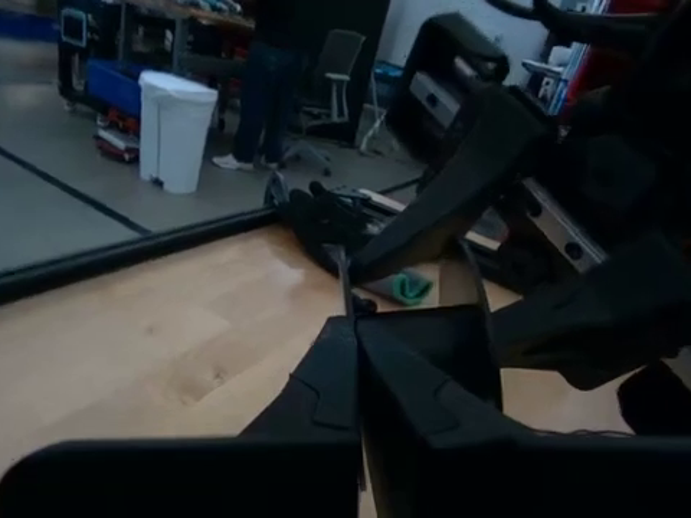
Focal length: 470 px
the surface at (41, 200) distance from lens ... 2.13 m
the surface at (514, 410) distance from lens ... 0.39 m
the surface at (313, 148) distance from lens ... 3.70 m
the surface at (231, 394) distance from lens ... 0.32 m
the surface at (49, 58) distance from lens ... 4.23 m
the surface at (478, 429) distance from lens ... 0.06 m
